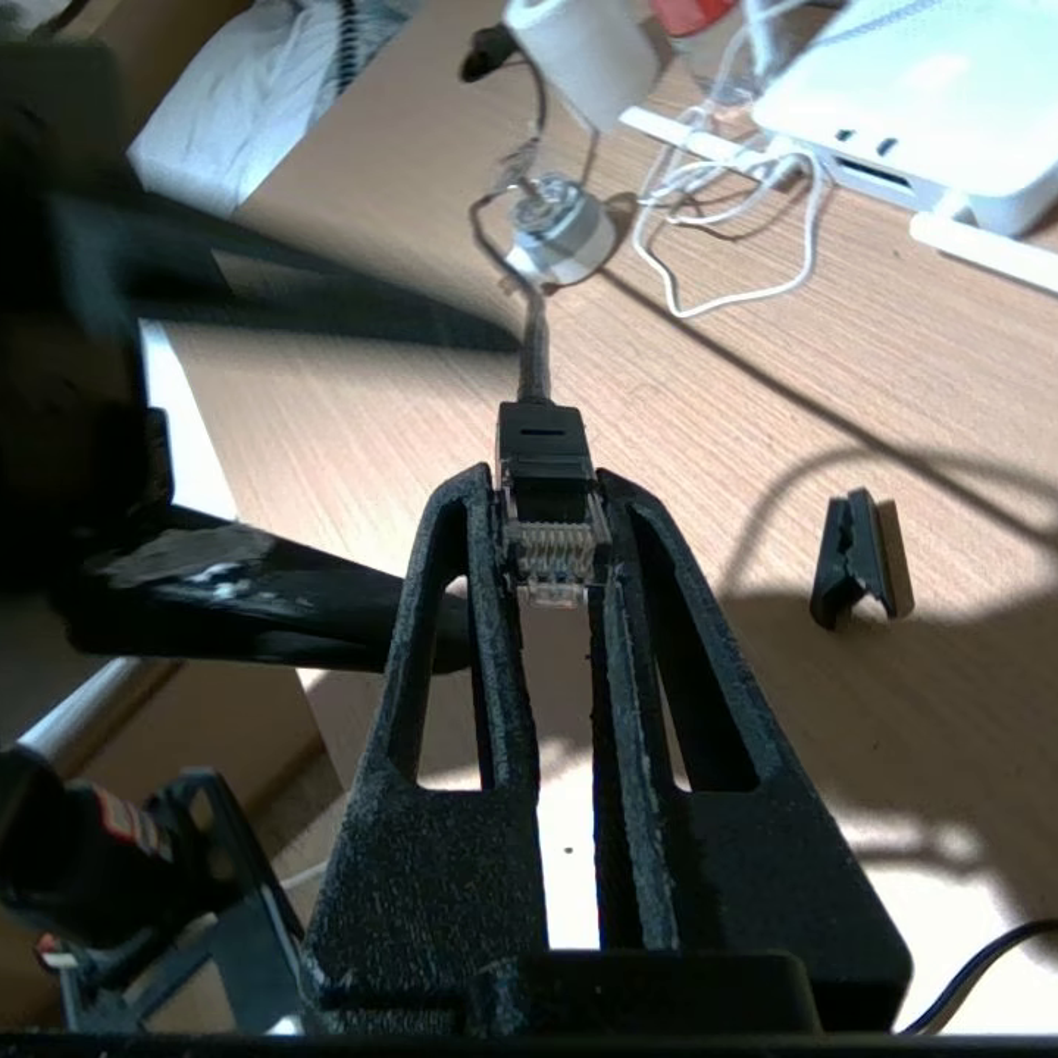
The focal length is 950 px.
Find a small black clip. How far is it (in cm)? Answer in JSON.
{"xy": [860, 556], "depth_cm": 40.4}
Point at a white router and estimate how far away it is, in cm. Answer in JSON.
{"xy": [967, 102], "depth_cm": 45.6}
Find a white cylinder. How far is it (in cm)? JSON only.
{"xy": [585, 46], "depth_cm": 66.6}
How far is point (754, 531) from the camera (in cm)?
45.2
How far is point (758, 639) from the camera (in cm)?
42.2
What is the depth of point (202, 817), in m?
0.631
